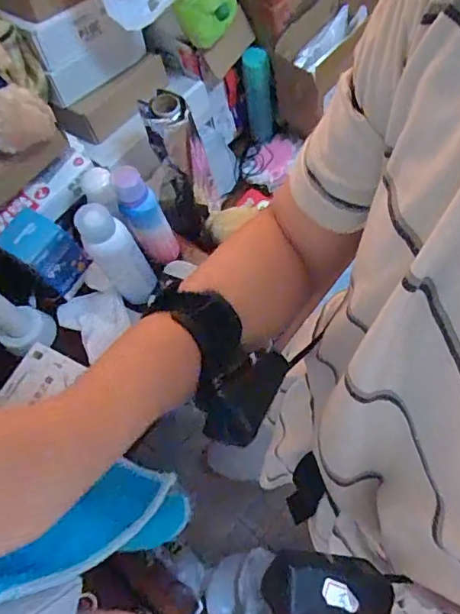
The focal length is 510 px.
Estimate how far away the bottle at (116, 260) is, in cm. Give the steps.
Opposite edges: (79, 209), (152, 295)
Real span: about 13.0 cm
Span in the image = sqrt((152 - 79)^2 + (295 - 209)^2) = 113 px
Depth = focal length * real span / span in the image = 510 * 13.0 / 113 = 58.7 cm
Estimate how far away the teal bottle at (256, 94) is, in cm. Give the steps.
Opposite edges: (254, 46), (263, 143)
Real span: about 17.1 cm
Span in the image = sqrt((263 - 254)^2 + (143 - 46)^2) = 97 px
Depth = focal length * real span / span in the image = 510 * 17.1 / 97 = 89.9 cm
